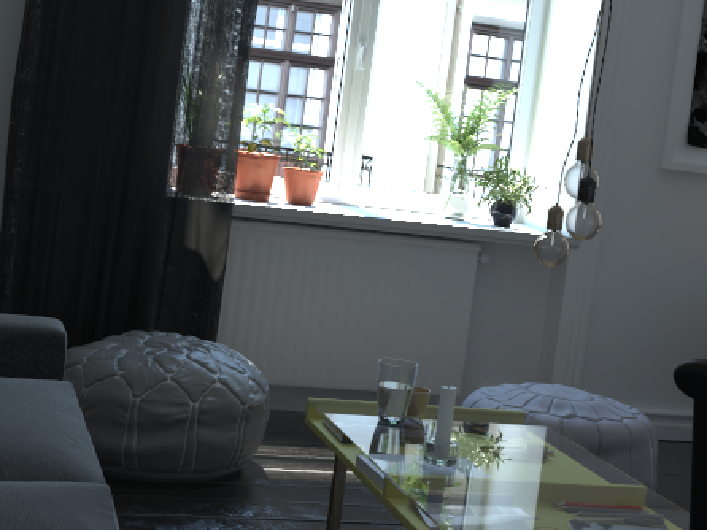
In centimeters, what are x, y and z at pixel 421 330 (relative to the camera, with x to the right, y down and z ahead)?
(26, 25, 531)

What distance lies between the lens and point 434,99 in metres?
5.50

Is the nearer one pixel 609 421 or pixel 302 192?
pixel 609 421

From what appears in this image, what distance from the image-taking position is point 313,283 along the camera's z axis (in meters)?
5.18

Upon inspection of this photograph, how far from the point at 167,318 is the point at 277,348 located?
469 millimetres

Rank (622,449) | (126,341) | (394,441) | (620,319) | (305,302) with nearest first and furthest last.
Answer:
1. (622,449)
2. (126,341)
3. (305,302)
4. (620,319)
5. (394,441)

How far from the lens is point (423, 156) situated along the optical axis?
5709 millimetres

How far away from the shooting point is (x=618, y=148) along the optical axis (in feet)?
17.7

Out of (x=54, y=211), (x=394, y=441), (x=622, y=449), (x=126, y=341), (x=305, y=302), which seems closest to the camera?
(x=622, y=449)

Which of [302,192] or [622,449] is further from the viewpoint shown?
[302,192]

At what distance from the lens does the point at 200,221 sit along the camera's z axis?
488 centimetres

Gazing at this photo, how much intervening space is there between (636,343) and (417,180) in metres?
1.09

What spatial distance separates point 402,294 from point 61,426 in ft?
7.67

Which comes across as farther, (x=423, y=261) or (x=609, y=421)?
(x=423, y=261)

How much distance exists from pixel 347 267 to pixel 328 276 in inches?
3.1

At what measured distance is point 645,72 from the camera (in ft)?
17.7

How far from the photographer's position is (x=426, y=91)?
5500 mm

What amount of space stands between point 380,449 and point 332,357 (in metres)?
3.51

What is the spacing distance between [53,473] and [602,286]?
10.3 feet

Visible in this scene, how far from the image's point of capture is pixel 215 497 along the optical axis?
13.3 ft

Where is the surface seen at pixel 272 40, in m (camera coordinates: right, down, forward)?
(-0.32, -0.89, 5.48)

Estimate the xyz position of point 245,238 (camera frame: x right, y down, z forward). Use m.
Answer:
(-0.39, -0.10, 5.08)

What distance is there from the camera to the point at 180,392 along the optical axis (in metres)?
4.07
